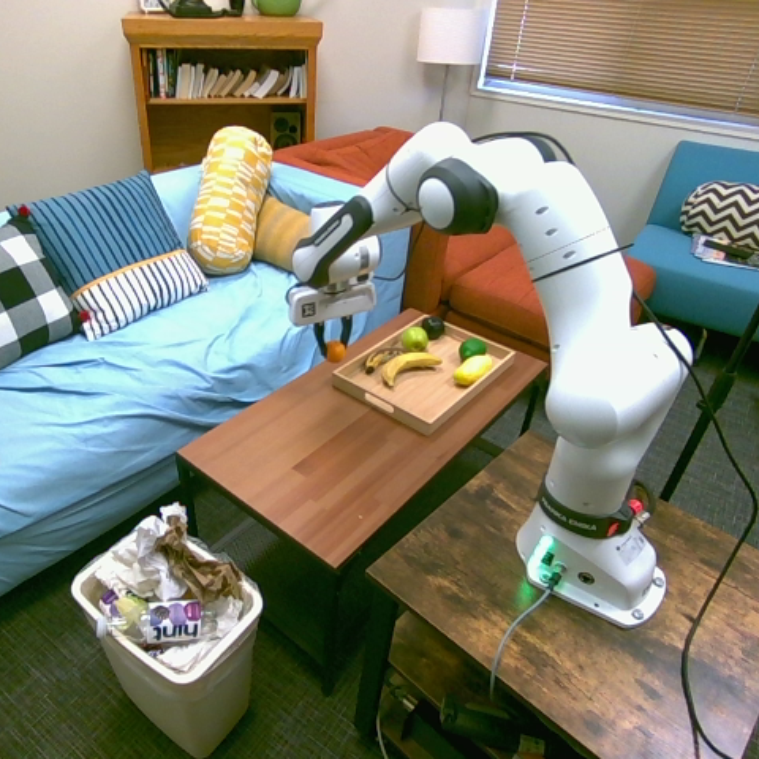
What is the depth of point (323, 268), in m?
1.125
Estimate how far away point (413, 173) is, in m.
0.930
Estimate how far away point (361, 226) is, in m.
1.024
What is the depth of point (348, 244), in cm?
105.9
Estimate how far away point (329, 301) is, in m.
1.343
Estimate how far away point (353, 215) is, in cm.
102.7
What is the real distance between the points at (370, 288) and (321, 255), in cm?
26.8
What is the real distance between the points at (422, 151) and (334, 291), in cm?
43.6
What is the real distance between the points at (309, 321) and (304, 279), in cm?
19.2
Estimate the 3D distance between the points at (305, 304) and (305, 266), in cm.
18.3
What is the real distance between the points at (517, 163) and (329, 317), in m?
0.586
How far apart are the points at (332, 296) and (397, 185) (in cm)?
38.9
